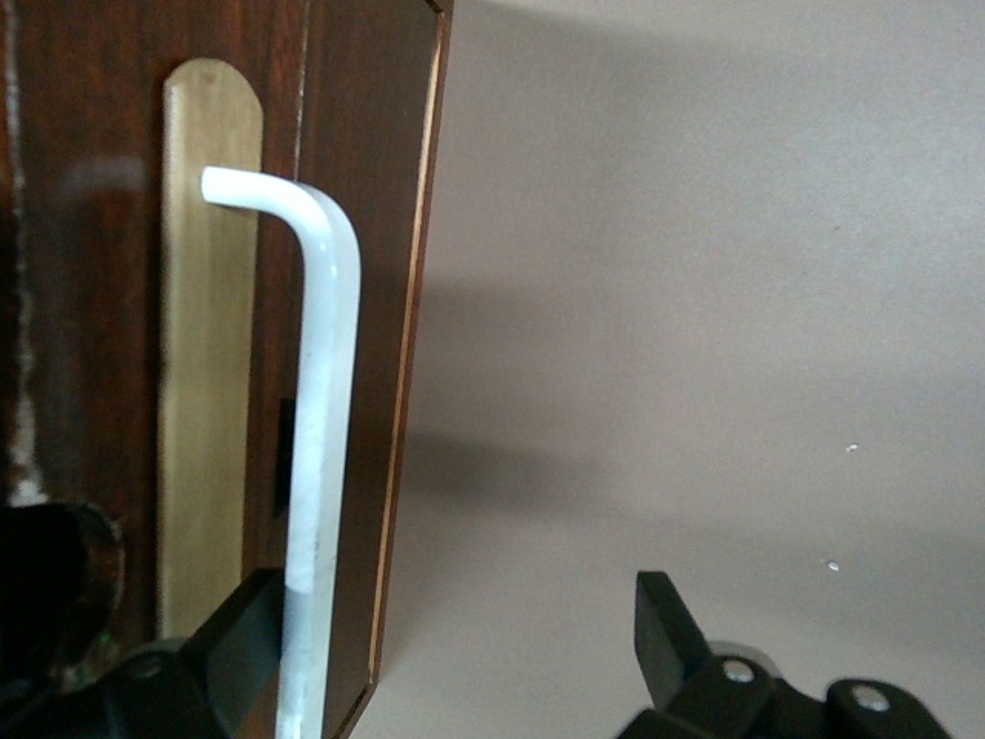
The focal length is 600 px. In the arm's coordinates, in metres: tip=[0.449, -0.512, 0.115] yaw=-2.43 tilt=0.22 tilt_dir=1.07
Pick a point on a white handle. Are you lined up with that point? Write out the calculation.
White handle: pixel (330, 311)
Going straight down, the gripper lands at: (530, 463)
Error right in the image ≈ -0.016 m
Error up in the image ≈ 0.082 m
Image right, in the arm's axes = (cos(yaw), sin(yaw)) = (cos(-2.43), sin(-2.43)) = (-0.757, -0.653)
Image up, in the arm's axes = (-sin(yaw), cos(yaw)) = (0.653, -0.757)
Move = error right * image right + error up * image up = -0.016 * (-0.757, -0.653) + 0.082 * (0.653, -0.757) = (0.066, -0.052) m
Target = tip + move = (0.449, -0.512) + (0.066, -0.052) = (0.515, -0.564) m
Distance to move = sqrt(0.066^2 + (-0.052)^2) = 0.084 m
Lined up (within 0.02 m)? 0.084 >= 0.02, so no
